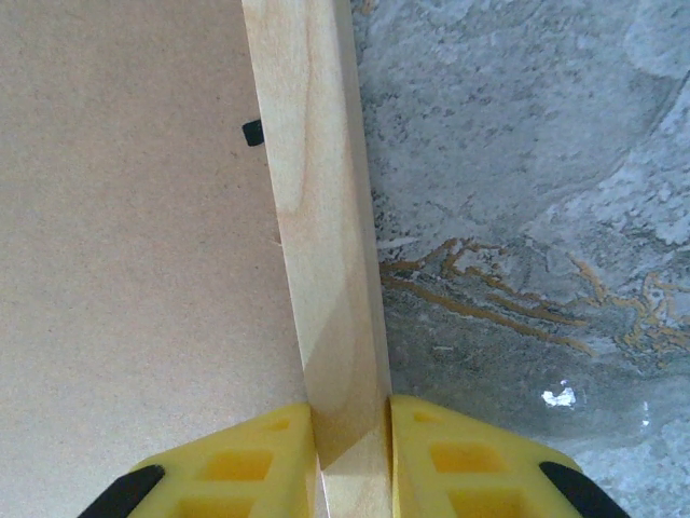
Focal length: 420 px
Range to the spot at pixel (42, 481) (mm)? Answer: Around 132 millimeters.
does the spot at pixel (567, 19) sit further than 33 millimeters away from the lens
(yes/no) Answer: Yes
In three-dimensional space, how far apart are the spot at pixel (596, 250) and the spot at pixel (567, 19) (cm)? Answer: Just about 4 centimeters.
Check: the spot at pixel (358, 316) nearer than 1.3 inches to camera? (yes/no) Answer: No
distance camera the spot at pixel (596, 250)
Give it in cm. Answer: Estimated at 8 centimeters.
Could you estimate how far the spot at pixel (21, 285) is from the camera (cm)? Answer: Depth: 11 centimeters.
